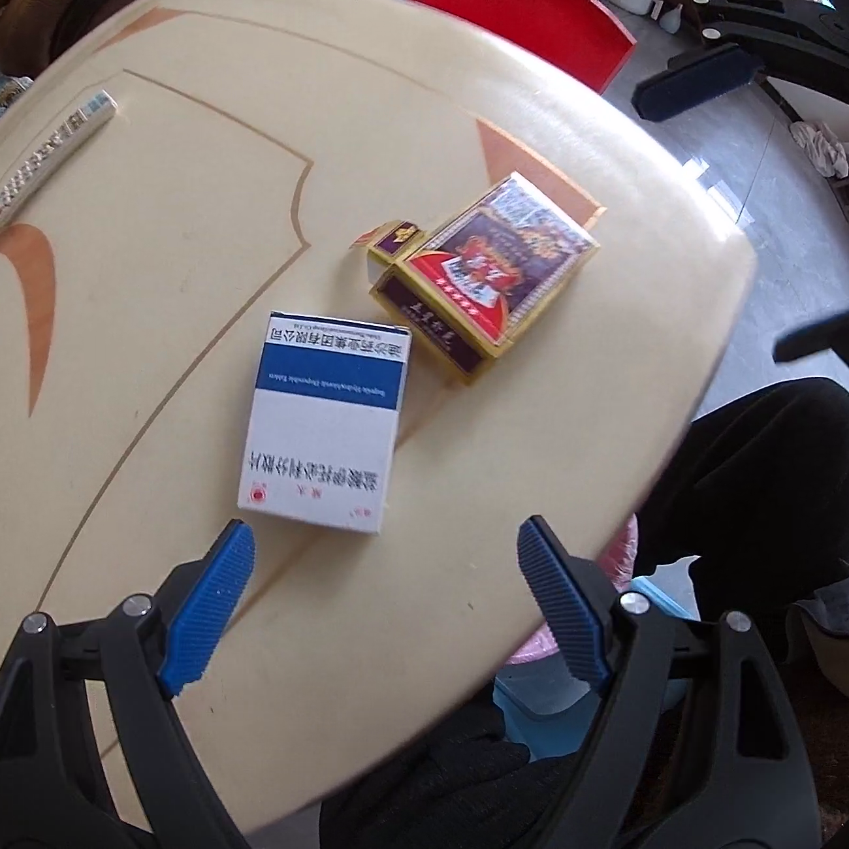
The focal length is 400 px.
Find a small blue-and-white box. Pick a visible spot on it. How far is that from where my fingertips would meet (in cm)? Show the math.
Where the fingertips would meet: at (388, 525), depth ≈ 13.1 cm
Small blue-and-white box: at (329, 384), depth ≈ 16.4 cm
Ahead = object depth − fingertip depth = 16.4 − 13.1 = 3.3 cm
Right of the fingertips ≈ -2.4 cm
Down from the fingertips ≈ -4.9 cm
Straight-line distance = √(ahead² + right² + down²) = √(3.3² + (-2.4)² + (-4.9)²) = 6.4 cm
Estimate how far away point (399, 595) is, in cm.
18.0
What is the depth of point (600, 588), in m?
0.078
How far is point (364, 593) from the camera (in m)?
0.180
